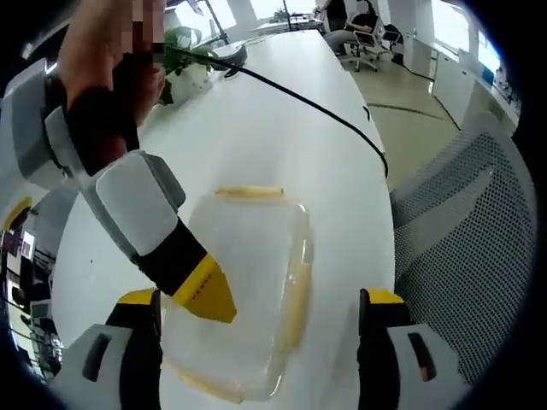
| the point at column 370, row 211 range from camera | 19.9 cm. |
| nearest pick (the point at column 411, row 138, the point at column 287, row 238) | The point at column 287, row 238. |
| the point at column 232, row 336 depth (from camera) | 16.6 cm. |
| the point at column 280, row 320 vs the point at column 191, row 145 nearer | The point at column 280, row 320. |
